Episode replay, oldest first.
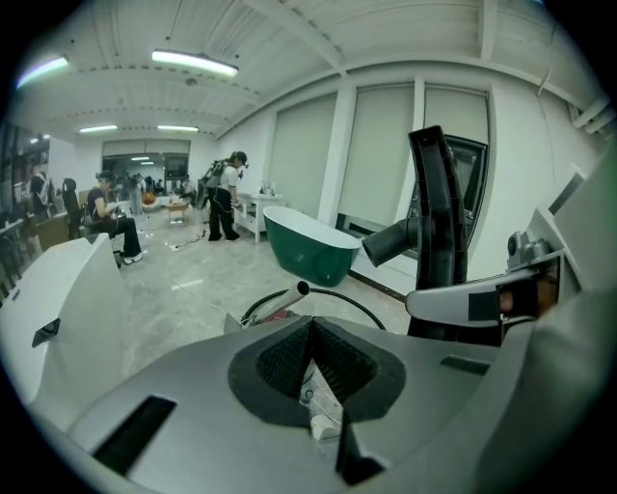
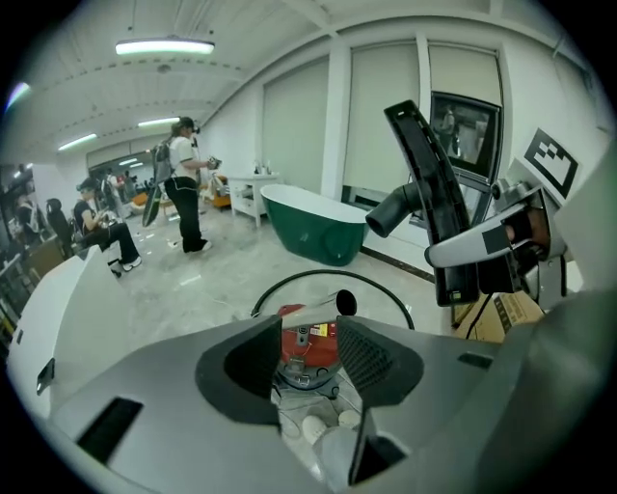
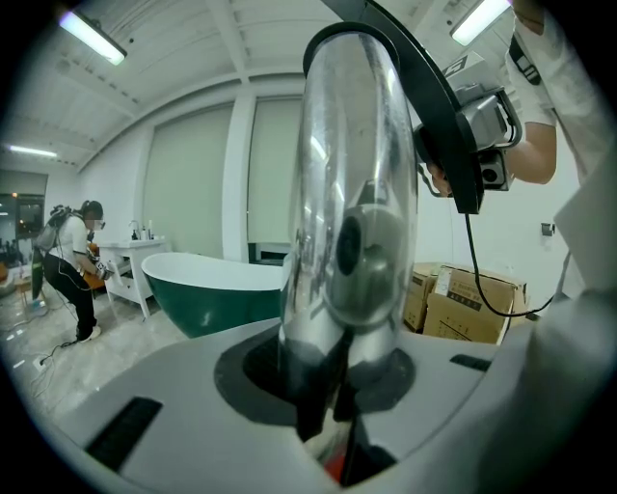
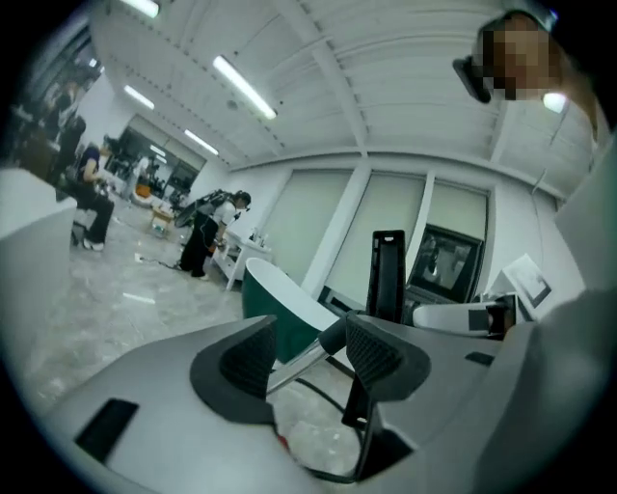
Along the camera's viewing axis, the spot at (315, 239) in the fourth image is 7.1 feet out.
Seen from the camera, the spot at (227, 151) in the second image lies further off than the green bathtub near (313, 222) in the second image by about 5.9 feet.
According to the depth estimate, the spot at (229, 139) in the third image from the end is 9.2 feet from the camera.
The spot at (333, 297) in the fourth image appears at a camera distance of 7.4 feet.
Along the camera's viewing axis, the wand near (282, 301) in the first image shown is 1.0 feet out.
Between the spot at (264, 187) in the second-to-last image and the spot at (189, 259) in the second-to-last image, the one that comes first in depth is the spot at (189, 259) in the second-to-last image.
